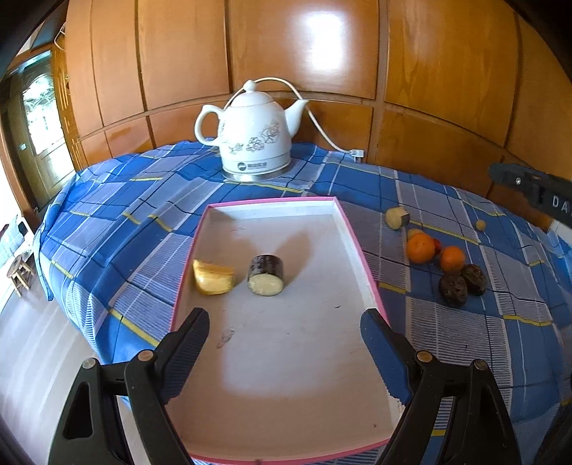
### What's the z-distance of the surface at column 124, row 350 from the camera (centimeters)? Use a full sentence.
In camera coordinates, the surface at column 124, row 350 has a depth of 18 centimeters.

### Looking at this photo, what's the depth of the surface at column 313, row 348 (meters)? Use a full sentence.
From where the picture was taken, the surface at column 313, row 348 is about 0.18 meters away.

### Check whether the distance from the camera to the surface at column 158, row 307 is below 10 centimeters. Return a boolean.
false

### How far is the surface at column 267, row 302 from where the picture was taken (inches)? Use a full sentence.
Looking through the camera, the surface at column 267, row 302 is about 9 inches away.

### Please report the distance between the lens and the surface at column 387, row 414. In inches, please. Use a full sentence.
The camera is separated from the surface at column 387, row 414 by 5 inches.

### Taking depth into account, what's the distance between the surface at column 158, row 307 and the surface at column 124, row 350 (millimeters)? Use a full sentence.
The actual distance between the surface at column 158, row 307 and the surface at column 124, row 350 is close to 69 millimeters.

